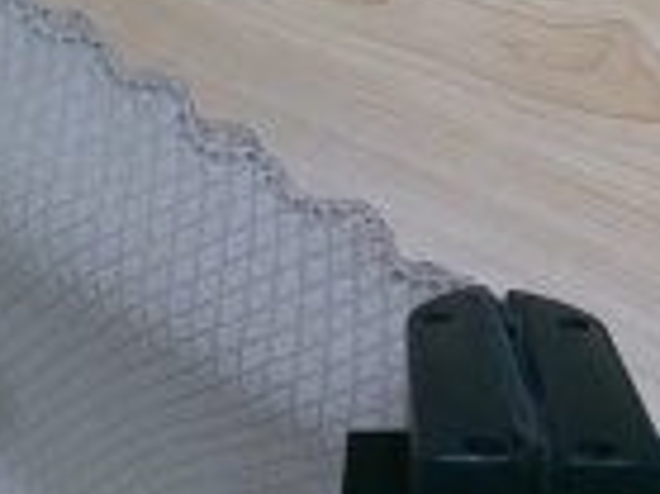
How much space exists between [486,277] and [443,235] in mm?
12

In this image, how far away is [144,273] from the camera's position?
0.381ft

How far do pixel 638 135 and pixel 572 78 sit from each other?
0.063 feet

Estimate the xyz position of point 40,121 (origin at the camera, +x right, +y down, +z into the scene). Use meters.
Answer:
(-0.033, -0.014, 0.122)

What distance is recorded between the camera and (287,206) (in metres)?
0.119

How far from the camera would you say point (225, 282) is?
4.47 inches

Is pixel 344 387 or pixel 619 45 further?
pixel 619 45

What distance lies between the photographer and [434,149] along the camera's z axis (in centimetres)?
20.1

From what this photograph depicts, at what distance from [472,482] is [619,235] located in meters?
0.119

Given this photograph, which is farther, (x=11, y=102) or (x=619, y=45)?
(x=619, y=45)

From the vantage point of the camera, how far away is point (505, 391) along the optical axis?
8.6cm

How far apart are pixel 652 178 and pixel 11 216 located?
0.120 m

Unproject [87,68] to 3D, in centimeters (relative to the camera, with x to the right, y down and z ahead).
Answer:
(-2.8, -2.0, 12.6)

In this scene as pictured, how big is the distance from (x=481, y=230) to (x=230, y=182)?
78 mm

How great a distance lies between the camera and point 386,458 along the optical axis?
8.5cm

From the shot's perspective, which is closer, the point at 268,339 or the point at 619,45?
the point at 268,339

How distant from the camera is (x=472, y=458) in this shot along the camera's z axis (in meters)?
0.076

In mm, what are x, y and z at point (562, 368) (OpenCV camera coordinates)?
(21, 11, 90)

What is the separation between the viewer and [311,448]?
0.109 metres

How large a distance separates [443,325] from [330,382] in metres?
0.015

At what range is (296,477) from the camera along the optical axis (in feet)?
0.373
